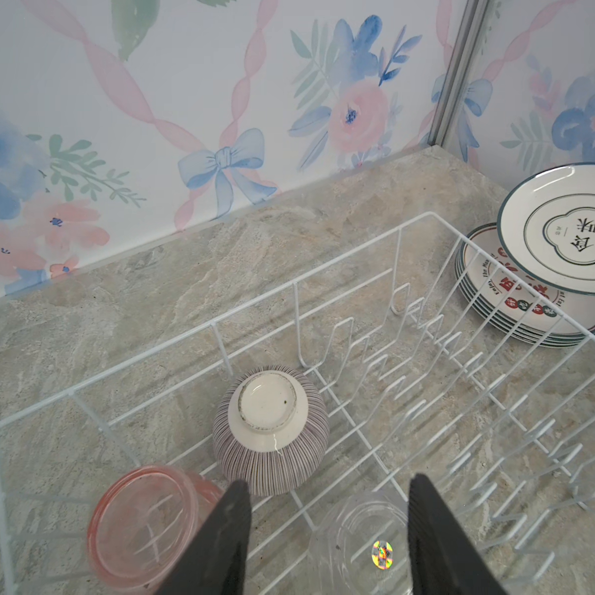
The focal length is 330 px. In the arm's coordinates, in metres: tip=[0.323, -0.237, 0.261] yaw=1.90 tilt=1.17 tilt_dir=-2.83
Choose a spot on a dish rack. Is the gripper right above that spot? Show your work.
Dish rack: at (589, 482)
Going straight down, the gripper lands at: (307, 573)
Gap right in the picture ≈ 0.290 m
Gap up in the picture ≈ 0.068 m
Picture right, in the arm's axes = (cos(yaw), sin(yaw)) = (cos(1.90), sin(1.90)) = (-0.323, 0.946)
Picture up, in the arm's axes = (-sin(yaw), cos(yaw)) = (-0.946, -0.323)
Move = gap right × picture right + gap up × picture up = 0.290 × (-0.323, 0.946) + 0.068 × (-0.946, -0.323) = (-0.158, 0.252) m
New position = tip + move = (0.323, -0.237) + (-0.158, 0.252) = (0.165, 0.015) m
Distance to move = √((-0.158)² + 0.252²) = 0.297 m
Lined up (within 0.02 m)? 0.297 ≥ 0.02, so no
